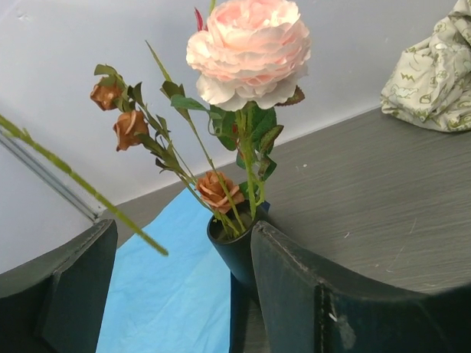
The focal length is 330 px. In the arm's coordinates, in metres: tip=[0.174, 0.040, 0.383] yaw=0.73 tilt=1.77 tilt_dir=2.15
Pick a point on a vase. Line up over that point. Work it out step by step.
Vase: pixel (233, 249)
Where the gripper would land: below the image
Gap right in the image ≈ -0.053 m
Gap up in the image ≈ 0.148 m
Image right, in the arm's axes = (cos(yaw), sin(yaw)) = (cos(0.73), sin(0.73)) = (0.745, 0.667)
Image up, in the arm's axes = (-sin(yaw), cos(yaw)) = (-0.667, 0.745)
Move = gap right × image right + gap up × image up = -0.053 × (0.745, 0.667) + 0.148 × (-0.667, 0.745) = (-0.138, 0.075) m
Target = tip + move = (0.174, 0.040) + (-0.138, 0.075) = (0.036, 0.115) m
Distance to move = √((-0.138)² + 0.075²) = 0.157 m
Lined up to begin with (within 0.02 m)? 0.157 ≥ 0.02, so no
